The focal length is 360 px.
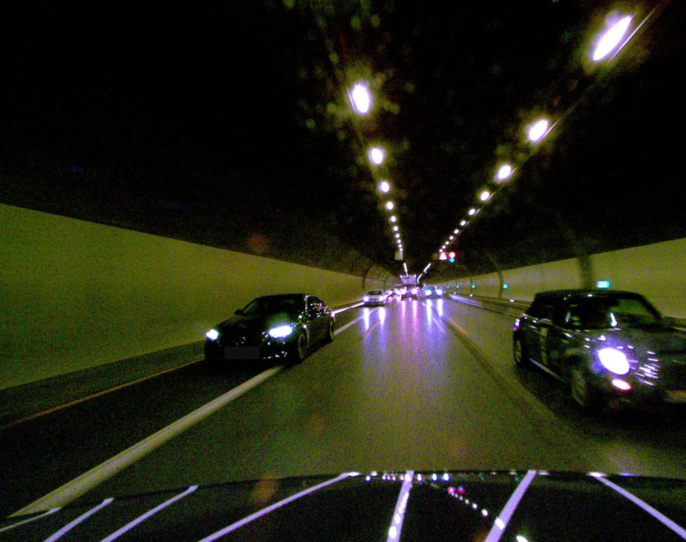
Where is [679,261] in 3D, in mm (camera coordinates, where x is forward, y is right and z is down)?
(11301, 12532, -414)

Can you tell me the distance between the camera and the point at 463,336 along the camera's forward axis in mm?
11050

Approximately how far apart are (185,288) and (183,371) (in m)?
3.84

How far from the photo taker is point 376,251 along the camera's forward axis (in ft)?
147

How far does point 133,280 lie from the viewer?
992cm

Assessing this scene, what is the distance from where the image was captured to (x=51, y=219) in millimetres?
7830

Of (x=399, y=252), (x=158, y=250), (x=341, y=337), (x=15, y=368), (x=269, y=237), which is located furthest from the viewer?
(x=399, y=252)

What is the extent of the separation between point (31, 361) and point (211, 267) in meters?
6.14

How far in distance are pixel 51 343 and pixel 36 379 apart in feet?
2.38

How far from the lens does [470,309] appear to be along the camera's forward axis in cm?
2239

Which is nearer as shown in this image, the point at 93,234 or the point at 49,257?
the point at 49,257

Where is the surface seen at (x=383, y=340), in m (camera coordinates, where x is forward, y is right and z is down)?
(11.32, 1.38, 2.20)

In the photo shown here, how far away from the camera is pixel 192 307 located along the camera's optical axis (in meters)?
12.1

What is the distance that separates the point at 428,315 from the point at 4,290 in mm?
16410

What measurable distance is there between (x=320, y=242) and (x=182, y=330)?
42.6ft

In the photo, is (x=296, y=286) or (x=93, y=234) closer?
(x=93, y=234)

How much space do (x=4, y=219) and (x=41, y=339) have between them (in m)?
2.13

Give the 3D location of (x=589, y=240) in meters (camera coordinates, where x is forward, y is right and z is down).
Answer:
(17.03, 13.06, -1.66)

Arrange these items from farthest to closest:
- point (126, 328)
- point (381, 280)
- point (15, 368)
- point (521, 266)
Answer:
point (381, 280) > point (521, 266) > point (126, 328) > point (15, 368)

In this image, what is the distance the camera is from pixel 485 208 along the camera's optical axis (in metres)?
25.4

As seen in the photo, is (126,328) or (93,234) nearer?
(93,234)

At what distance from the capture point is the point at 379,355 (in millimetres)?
8753

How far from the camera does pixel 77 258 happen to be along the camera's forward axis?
8.49m
